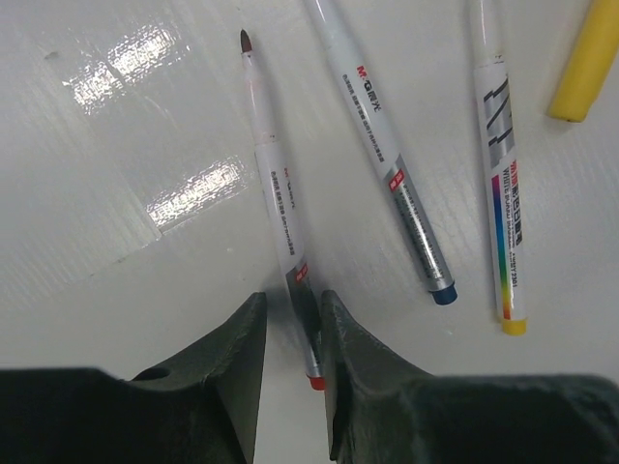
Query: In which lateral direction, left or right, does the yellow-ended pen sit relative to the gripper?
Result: right
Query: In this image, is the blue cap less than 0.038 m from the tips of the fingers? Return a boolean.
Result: false
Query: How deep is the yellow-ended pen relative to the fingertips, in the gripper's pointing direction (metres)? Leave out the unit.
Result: 0.039
